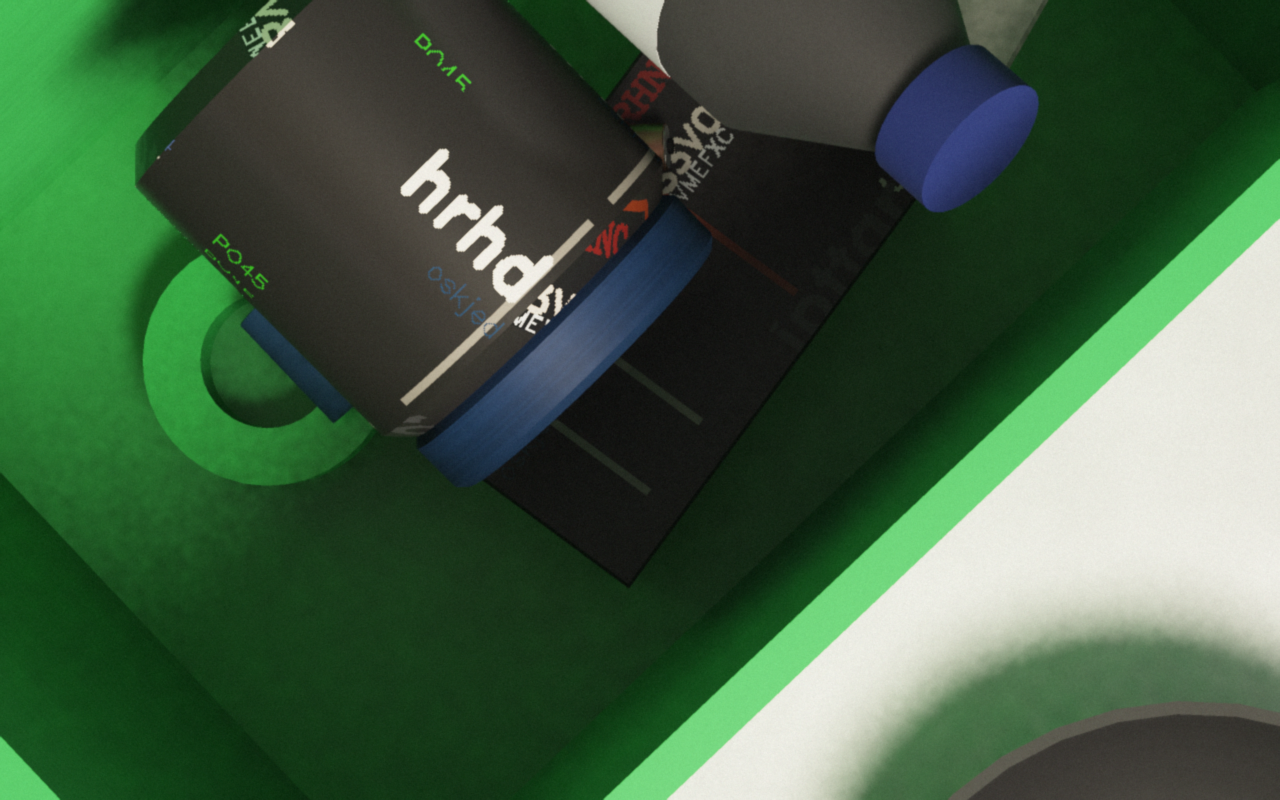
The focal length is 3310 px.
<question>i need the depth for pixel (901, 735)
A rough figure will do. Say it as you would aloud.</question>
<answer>Eighty centimetres.</answer>
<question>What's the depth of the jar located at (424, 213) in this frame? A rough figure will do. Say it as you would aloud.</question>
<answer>Sixty-five centimetres.</answer>
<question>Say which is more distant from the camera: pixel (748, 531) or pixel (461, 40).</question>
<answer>Pixel (748, 531).</answer>
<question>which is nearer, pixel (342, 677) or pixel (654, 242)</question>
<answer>Pixel (654, 242).</answer>
